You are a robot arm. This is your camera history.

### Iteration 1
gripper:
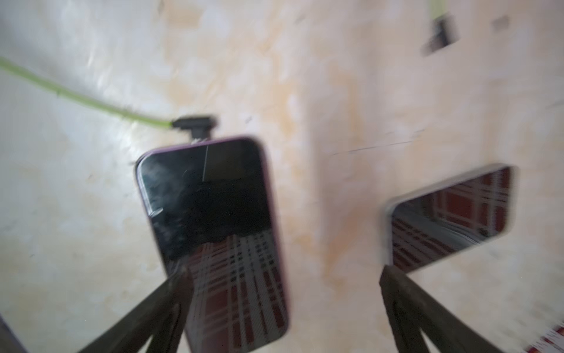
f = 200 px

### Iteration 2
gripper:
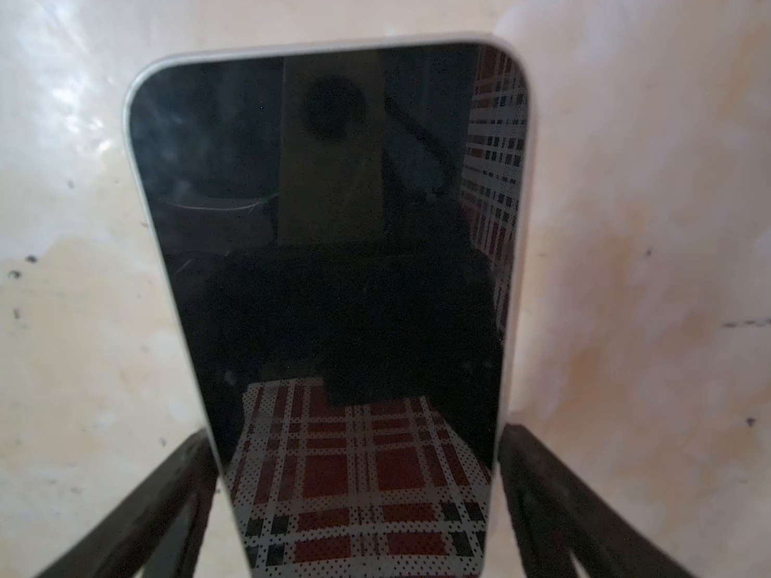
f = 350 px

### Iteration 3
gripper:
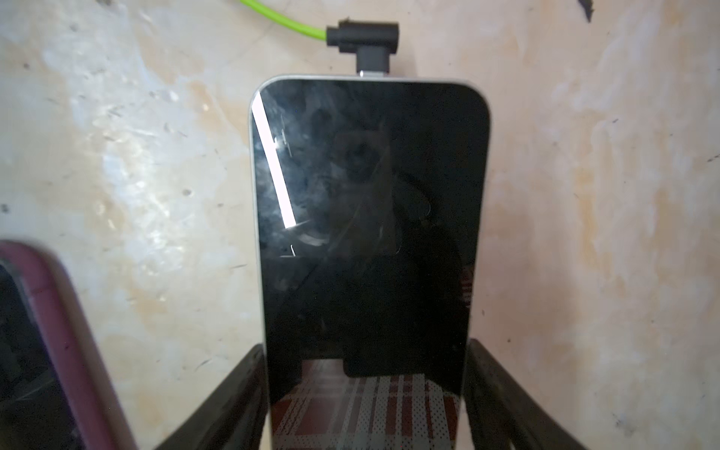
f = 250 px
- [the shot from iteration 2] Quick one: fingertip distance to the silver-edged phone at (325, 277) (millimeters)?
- 49 millimeters
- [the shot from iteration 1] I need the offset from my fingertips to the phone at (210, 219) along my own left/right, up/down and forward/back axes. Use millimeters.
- left by 49 millimeters, up by 4 millimeters and forward by 41 millimeters
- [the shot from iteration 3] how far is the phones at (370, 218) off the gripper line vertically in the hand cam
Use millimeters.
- up by 55 millimeters
